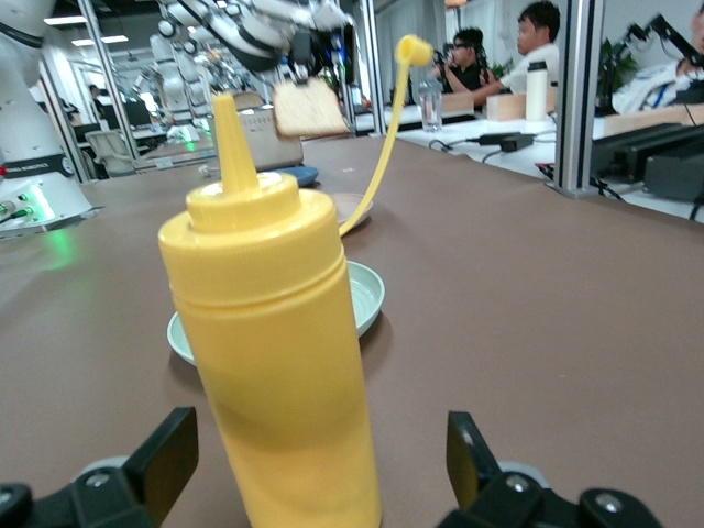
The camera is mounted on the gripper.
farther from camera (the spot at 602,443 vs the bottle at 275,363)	The spot at 602,443
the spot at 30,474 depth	27.1 cm
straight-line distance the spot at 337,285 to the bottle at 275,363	3.1 cm
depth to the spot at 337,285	13.7 cm
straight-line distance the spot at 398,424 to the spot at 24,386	32.9 cm
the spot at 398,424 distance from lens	26.9 cm
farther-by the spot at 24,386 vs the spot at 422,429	10.4 cm
